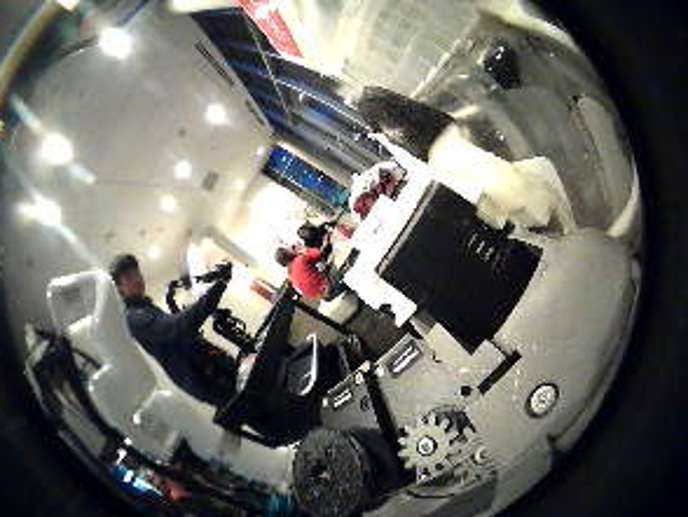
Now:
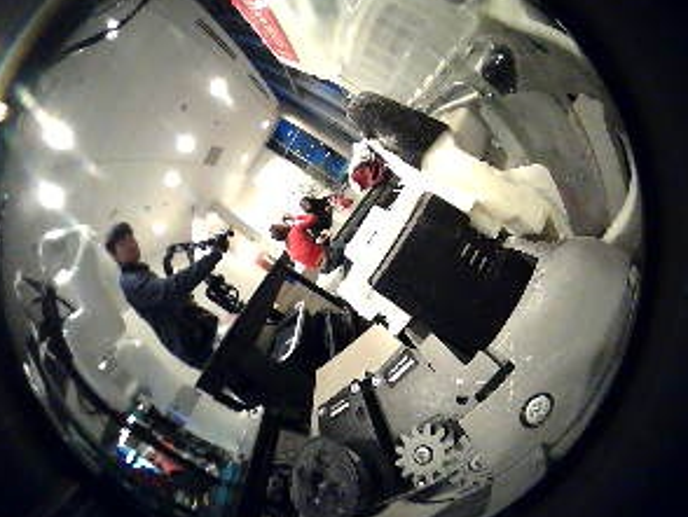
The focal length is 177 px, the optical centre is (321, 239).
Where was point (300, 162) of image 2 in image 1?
[295, 188]
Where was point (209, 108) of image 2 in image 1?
[206, 134]
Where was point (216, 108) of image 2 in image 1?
[213, 134]
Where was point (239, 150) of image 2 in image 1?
[235, 176]
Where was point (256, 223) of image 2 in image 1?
[252, 249]
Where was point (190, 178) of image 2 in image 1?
[187, 203]
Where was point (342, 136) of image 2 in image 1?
[335, 162]
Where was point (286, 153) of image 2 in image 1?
[281, 179]
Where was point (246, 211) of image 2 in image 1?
[242, 237]
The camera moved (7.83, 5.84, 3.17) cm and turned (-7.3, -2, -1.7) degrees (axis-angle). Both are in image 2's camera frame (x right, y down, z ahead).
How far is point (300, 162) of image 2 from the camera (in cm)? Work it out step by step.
In image 1: (295, 188)
Lens distortion: small
With the camera's turn undone = (295, 188) rotated by (7.3, 2, 1.7) degrees = (302, 162)
Shift in x = 302 - 300 = 2 px, too small to triangulate
Estimated depth: about 666.9 cm
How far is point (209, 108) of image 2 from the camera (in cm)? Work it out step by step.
In image 1: (206, 134)
Lens distortion: too large to triangulate
Estimated depth: about 301.7 cm
